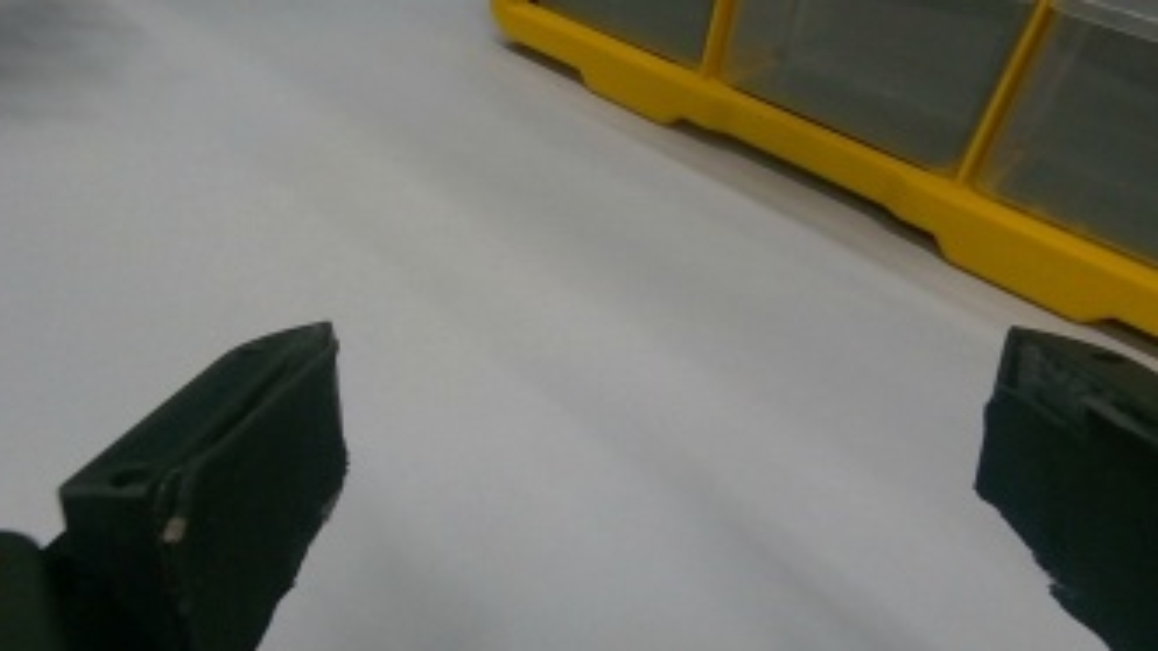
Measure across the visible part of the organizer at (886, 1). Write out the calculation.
True span ≈ 10.8 cm
Opposite edges: (739, 2), (1001, 64)
Apparent span = sqrt((1001 - 739)^2 + (64 - 2)^2) = 269 px
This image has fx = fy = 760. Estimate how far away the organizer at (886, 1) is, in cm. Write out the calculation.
Depth = focal length * true span / apparent span = 760 * 10.8 / 269 = 30.5 cm
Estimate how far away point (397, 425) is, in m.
0.194
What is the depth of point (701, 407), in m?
0.213
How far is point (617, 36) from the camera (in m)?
0.376
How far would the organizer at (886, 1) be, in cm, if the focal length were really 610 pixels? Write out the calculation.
Depth = focal length * true span / apparent span = 610 * 10.8 / 269 = 24.5 cm
